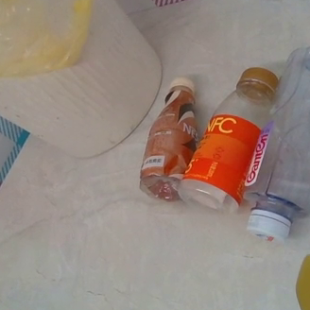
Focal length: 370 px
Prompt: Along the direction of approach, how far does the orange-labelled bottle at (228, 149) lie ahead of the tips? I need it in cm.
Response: 23.3 cm

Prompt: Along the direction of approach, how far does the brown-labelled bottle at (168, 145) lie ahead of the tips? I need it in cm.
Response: 28.3 cm

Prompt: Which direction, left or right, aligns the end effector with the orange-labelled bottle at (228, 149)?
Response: right

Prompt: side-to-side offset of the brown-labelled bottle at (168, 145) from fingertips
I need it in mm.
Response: 65 mm right

